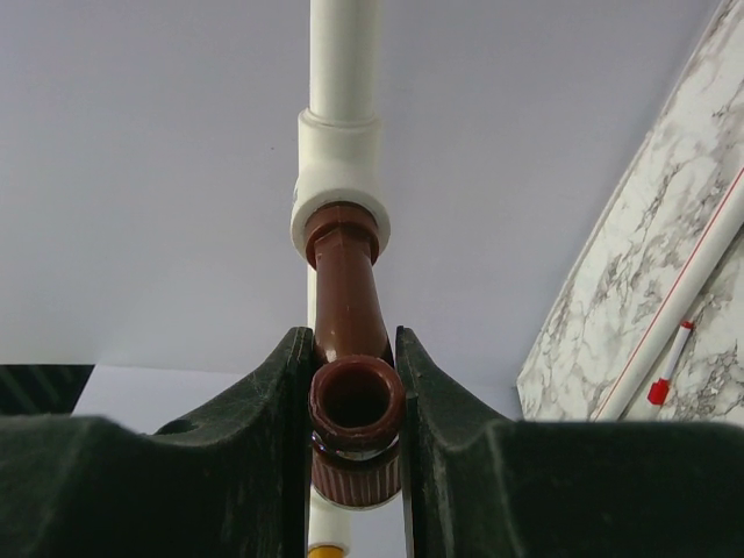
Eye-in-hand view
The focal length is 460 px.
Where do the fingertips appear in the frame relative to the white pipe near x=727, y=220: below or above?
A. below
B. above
A
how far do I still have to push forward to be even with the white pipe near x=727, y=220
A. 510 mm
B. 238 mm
B
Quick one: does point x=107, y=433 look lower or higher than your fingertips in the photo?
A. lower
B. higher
A
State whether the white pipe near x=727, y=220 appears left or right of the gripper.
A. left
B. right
B
